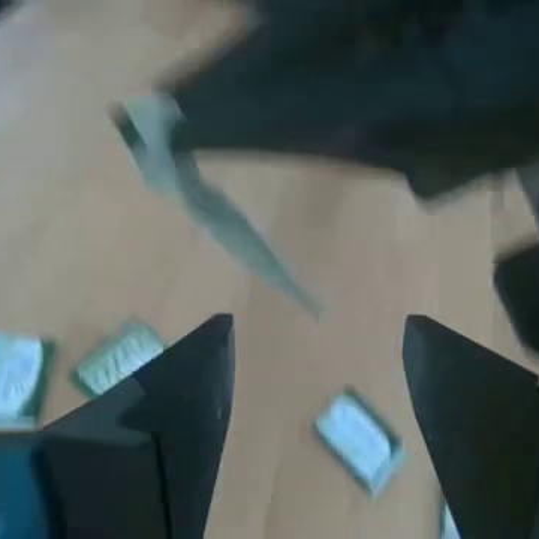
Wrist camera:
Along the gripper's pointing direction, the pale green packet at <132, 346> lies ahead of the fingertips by 16.2 centimetres.
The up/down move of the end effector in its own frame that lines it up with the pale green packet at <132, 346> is 9.1 centimetres down.
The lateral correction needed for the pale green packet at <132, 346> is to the left.
